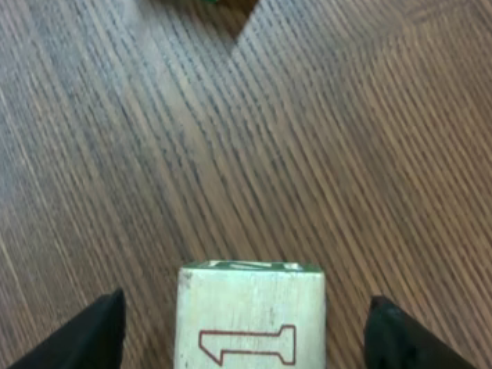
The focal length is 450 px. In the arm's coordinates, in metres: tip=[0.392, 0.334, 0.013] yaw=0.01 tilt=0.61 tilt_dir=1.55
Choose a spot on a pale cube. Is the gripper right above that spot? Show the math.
Pale cube: pixel (251, 315)
Spot straight below the gripper: (244, 318)
Gap right in the image ≈ 0.001 m
Gap up in the image ≈ 0.002 m
Image right, in the arm's axes = (cos(yaw), sin(yaw)) = (cos(0.01), sin(0.01)) = (1.000, 0.010)
Image up, in the arm's axes = (-sin(yaw), cos(yaw)) = (-0.010, 1.000)
Move = gap right × image right + gap up × image up = 0.001 × (1.000, 0.010) + 0.002 × (-0.010, 1.000) = (0.001, 0.002) m
Goal = tip + move = (0.392, 0.334) + (0.001, 0.002) = (0.393, 0.336) m
Distance to move = √(0.001² + 0.002²) = 0.002 m
Lined up (within 0.02 m)? 0.002 < 0.02, so yes
